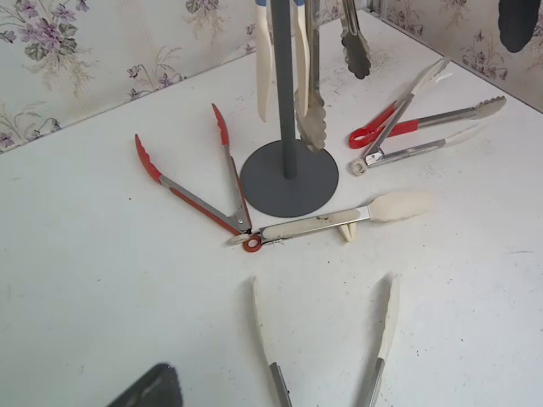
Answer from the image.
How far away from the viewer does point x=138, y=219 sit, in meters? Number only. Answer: 0.54
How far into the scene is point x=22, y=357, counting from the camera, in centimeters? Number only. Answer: 45
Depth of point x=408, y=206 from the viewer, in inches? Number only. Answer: 18
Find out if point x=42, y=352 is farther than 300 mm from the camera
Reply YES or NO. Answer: YES.
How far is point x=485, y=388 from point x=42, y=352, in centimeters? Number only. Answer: 44
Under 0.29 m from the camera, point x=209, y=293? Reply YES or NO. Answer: NO.
